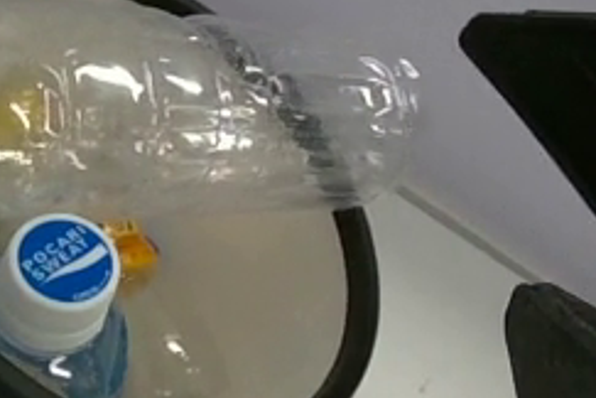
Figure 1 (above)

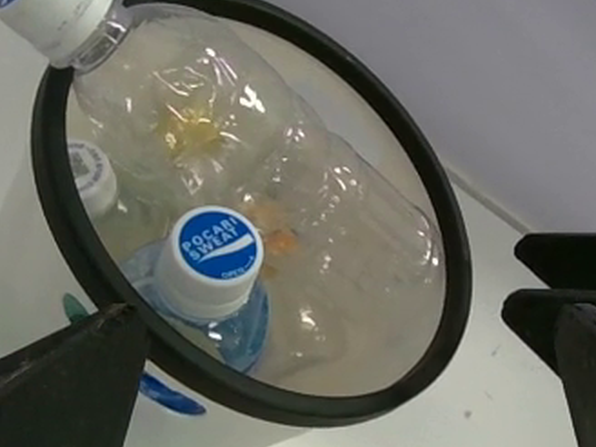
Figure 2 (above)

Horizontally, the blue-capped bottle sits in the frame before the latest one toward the left.
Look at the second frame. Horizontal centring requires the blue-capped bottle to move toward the right.
